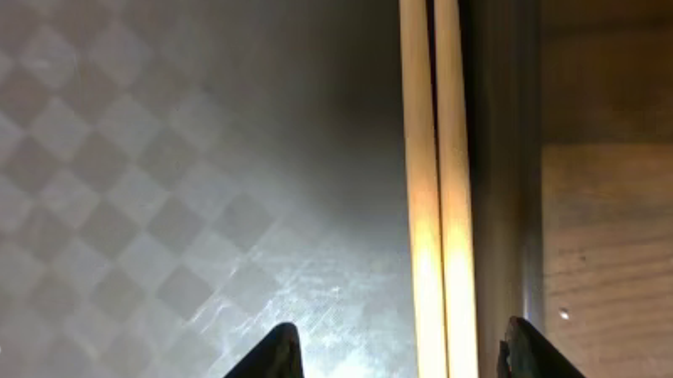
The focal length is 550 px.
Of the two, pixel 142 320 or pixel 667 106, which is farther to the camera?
pixel 142 320

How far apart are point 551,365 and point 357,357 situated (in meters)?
0.080

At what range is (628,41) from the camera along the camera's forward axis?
126mm

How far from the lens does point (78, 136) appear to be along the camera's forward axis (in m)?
0.144

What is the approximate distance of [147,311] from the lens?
15.1 centimetres

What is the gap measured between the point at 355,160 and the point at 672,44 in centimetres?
8.3

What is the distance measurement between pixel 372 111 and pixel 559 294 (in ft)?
0.225

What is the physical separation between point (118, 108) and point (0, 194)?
39mm

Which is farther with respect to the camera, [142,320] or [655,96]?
[142,320]

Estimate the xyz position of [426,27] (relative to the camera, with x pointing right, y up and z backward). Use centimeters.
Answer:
(2.1, 3.7, -12.4)

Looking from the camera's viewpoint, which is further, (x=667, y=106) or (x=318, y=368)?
(x=318, y=368)

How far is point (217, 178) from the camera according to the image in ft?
0.466

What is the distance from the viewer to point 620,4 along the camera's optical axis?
0.124 m

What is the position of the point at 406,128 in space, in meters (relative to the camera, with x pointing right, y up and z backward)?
(0.017, 0.014, -0.127)

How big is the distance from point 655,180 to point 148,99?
5.09 inches

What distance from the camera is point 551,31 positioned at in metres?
0.127

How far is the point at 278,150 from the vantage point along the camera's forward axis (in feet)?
0.456

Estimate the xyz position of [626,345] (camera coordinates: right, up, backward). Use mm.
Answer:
(78, -42, -140)

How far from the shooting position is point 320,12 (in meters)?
0.132

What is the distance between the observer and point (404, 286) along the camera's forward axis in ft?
0.464

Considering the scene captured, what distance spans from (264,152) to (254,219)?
18mm
